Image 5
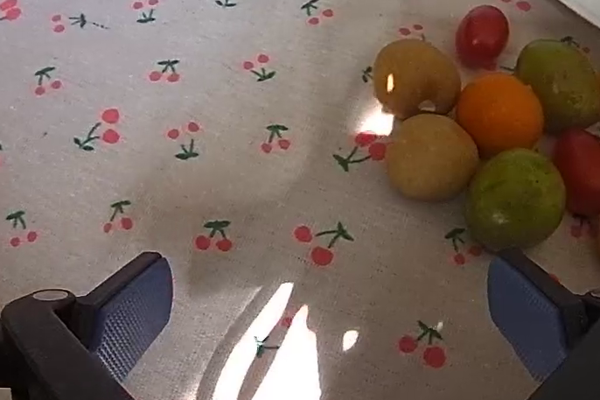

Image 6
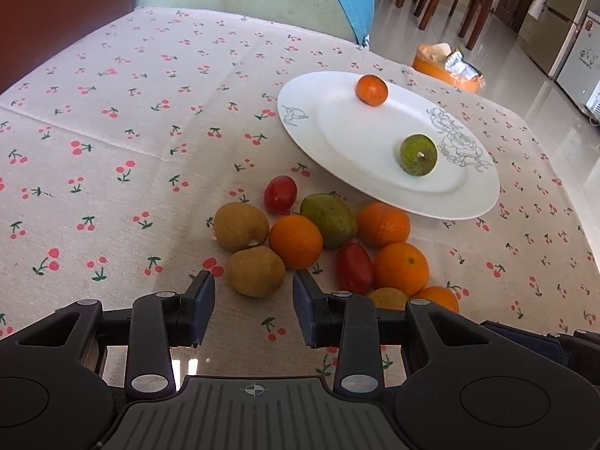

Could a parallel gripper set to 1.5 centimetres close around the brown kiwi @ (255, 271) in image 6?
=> No
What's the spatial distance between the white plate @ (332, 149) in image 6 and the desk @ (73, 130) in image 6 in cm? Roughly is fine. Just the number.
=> 19
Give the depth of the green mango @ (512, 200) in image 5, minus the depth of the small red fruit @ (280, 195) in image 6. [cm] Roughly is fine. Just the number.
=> -3
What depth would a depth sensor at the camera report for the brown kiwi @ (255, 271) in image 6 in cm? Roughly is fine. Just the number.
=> 17
